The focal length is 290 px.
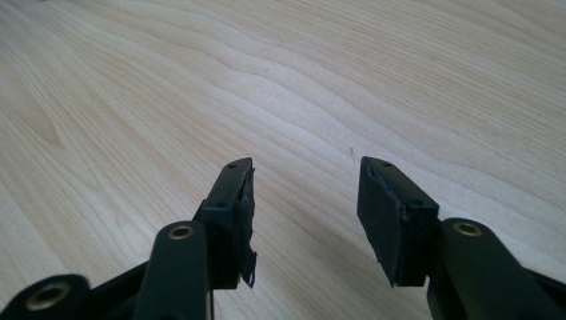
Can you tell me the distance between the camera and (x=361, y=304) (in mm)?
124

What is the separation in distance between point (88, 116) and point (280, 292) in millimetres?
166

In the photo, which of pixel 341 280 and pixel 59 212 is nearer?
pixel 341 280

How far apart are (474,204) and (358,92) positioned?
0.082 metres

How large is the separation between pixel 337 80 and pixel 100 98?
0.157 metres

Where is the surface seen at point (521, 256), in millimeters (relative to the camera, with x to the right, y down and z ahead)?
(101, 41, 122)

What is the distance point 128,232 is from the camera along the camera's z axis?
0.500ft

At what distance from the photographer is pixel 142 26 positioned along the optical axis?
21.8 centimetres

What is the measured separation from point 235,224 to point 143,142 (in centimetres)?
12.9

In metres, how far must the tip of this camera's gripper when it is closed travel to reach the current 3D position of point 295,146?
0.049

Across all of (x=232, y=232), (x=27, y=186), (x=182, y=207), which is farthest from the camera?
(x=27, y=186)

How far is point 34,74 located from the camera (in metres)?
0.215

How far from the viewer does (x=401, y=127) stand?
0.505 feet

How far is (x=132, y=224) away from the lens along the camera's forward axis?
154 millimetres

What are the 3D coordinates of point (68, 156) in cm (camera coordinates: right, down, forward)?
(-13.3, -0.2, 17.9)

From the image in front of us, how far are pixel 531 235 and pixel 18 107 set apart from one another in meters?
0.313

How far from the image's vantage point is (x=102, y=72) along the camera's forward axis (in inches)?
8.05

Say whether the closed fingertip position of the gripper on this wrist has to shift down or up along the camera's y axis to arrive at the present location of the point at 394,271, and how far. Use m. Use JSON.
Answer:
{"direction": "down", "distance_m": 0.022}

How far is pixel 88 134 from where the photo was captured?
184 mm

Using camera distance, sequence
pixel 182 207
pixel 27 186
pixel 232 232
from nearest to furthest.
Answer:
pixel 232 232 → pixel 182 207 → pixel 27 186

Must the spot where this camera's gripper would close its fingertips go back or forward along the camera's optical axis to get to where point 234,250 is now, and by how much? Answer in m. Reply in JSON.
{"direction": "back", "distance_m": 0.040}

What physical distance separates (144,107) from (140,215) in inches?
2.81

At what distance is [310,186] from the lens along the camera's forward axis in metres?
0.149

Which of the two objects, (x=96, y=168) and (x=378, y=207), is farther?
(x=96, y=168)

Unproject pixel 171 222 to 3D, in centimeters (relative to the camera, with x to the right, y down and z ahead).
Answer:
(-5.8, 3.3, 15.1)

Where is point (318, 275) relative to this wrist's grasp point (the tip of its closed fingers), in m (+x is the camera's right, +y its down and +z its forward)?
(0.007, 0.046, 0.019)

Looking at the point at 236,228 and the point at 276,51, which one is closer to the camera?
the point at 236,228
